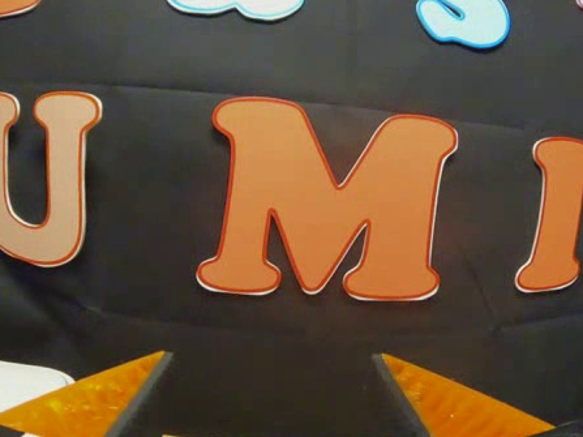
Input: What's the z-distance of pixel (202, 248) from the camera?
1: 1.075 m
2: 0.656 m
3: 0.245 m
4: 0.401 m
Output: 2
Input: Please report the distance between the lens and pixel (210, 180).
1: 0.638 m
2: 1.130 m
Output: 1
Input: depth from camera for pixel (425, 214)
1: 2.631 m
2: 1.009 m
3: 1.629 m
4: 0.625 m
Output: 4
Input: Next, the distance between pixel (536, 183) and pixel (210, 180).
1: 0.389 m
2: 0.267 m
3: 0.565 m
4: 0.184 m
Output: 3
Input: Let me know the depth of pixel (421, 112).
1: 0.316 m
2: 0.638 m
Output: 2
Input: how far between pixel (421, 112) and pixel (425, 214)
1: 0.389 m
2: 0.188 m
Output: 2
